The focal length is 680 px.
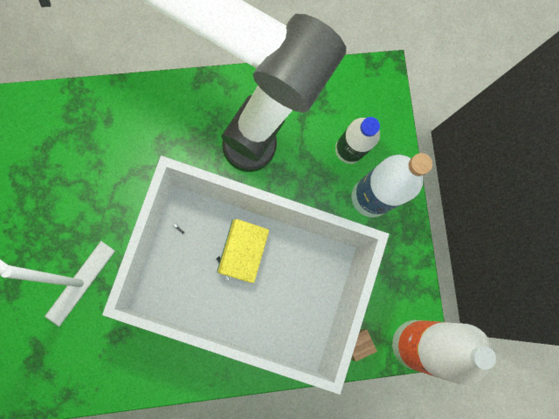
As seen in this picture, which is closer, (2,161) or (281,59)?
(281,59)

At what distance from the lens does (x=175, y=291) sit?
3.919ft

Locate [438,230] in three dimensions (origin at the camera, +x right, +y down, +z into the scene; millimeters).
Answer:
(481, 62, 2069)

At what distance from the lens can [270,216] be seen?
3.937 feet

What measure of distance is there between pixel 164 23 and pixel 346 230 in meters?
1.244

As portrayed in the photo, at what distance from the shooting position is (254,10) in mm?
760

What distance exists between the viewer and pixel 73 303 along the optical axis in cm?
116.5

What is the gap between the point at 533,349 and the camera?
2047 mm

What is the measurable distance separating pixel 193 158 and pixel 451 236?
41.57 inches

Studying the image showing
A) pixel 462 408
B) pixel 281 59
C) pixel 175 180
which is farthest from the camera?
pixel 462 408

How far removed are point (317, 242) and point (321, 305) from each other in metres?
0.115

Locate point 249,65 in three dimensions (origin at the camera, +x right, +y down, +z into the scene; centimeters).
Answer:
(-5.6, -26.9, 126.9)

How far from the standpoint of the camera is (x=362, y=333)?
3.870 ft

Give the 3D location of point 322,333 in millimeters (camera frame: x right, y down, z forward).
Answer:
(77, 221, 1211)

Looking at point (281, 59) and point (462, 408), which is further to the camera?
point (462, 408)

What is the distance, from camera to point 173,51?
206.3 centimetres

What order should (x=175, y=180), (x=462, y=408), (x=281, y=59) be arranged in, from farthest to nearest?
(x=462, y=408) > (x=175, y=180) > (x=281, y=59)

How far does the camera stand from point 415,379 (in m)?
1.999

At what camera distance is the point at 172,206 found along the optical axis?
3.986ft

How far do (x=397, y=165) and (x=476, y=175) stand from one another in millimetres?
844

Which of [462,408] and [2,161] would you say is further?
[462,408]

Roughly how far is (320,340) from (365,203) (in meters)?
0.257

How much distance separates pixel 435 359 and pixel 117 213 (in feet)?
1.962
